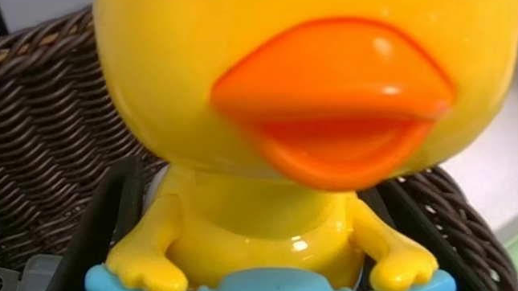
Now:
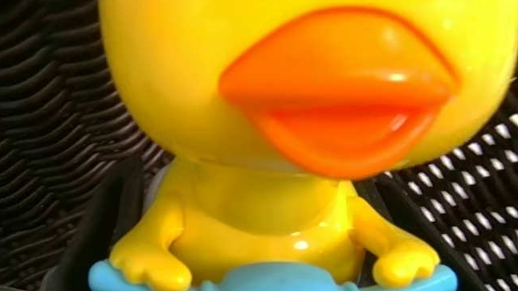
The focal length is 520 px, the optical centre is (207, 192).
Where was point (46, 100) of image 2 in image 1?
[25, 142]
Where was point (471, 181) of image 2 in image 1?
hidden
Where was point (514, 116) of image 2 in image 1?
hidden
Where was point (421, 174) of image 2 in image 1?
hidden
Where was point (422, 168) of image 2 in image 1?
hidden
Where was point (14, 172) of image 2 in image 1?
[6, 191]
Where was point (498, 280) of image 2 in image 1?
hidden
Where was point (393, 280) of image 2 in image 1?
moved
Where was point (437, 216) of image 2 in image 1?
hidden
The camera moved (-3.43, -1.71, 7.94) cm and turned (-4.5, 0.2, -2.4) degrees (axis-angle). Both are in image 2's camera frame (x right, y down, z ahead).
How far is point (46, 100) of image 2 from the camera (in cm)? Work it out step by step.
Match in image 1: (25, 142)
Lens distortion: small
With the camera's turn undone = (25, 142) rotated by (4.5, -0.2, 2.4) degrees = (24, 93)
Disparity in x = 24 - 46 = -22 px
Pixels from centre = 24 - 207 = -183 px
Depth = (focal length * move right - pixels from centre * move ahead) / disparity = (520 * (-3.43) - (-183) * 7.94) / (-22) = (-1783.6 - (-1453.02)) / (-22) = -330.58 / (-22) = 15.0 cm
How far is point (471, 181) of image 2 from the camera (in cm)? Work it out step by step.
Match in image 1: hidden, so can't triangulate
Estimated depth ~ 16.8 cm
